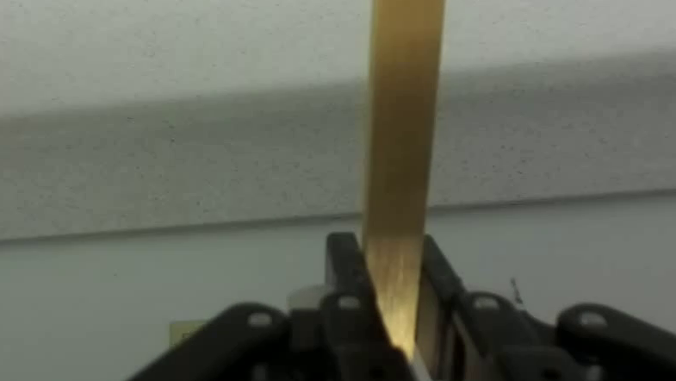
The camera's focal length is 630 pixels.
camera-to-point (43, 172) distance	0.544 meters
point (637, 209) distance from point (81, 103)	0.465 meters
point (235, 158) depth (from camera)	0.546 meters
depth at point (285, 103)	0.533 meters
